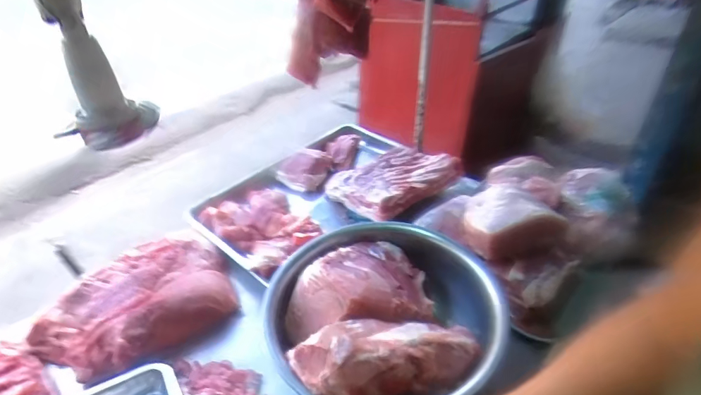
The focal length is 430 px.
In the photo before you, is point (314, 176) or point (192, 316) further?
point (314, 176)

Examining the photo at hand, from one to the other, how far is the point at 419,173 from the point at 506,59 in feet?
3.879

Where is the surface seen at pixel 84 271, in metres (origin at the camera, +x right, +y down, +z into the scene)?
(-1.240, 0.343, 1.981)

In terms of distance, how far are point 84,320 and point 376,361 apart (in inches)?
20.09

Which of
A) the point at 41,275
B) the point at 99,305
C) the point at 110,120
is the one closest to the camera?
the point at 110,120

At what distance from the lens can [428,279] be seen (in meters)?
0.792

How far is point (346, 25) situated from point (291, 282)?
462 millimetres

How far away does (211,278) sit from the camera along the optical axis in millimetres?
825

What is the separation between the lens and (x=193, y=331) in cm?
78.3

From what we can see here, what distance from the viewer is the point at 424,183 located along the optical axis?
1007 millimetres

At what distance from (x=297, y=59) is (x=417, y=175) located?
385 millimetres

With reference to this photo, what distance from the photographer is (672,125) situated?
54.34 inches

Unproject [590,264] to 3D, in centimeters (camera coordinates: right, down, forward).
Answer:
(46.6, 13.1, 82.5)

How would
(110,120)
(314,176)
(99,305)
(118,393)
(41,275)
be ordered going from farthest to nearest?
(41,275) > (314,176) > (99,305) > (118,393) > (110,120)

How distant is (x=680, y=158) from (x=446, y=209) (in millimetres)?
950

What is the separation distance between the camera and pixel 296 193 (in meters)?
1.117

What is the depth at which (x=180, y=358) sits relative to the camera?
0.760 m

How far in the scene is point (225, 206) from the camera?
101.9 centimetres

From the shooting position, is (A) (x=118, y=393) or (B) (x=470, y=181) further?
(B) (x=470, y=181)

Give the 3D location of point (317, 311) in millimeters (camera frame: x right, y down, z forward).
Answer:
(-54, 183, 684)

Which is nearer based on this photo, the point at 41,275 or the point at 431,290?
the point at 431,290

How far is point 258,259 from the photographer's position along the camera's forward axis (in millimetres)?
847

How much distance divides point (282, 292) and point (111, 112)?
14.36 inches
